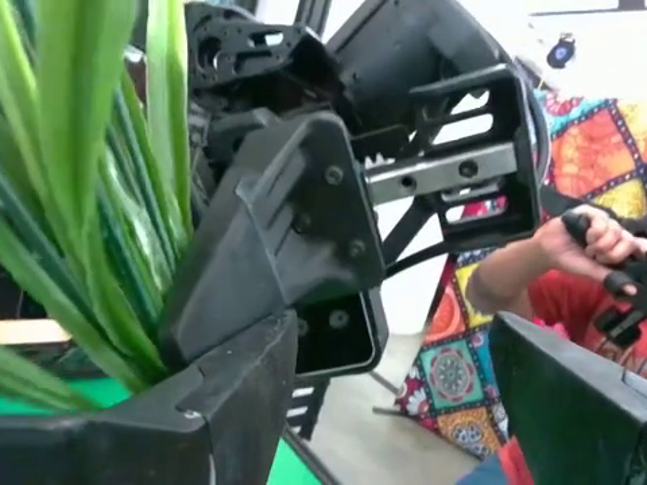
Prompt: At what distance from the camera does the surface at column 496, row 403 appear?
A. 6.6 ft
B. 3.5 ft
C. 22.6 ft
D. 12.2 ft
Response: A. 6.6 ft

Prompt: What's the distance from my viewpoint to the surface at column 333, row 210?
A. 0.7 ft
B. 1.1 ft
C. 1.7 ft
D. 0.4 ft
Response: D. 0.4 ft

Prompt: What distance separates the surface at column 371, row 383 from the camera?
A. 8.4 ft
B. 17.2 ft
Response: A. 8.4 ft

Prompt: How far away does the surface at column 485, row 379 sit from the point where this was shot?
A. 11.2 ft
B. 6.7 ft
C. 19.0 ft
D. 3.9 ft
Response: B. 6.7 ft

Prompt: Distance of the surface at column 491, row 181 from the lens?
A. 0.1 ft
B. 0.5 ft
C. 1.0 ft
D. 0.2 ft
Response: B. 0.5 ft

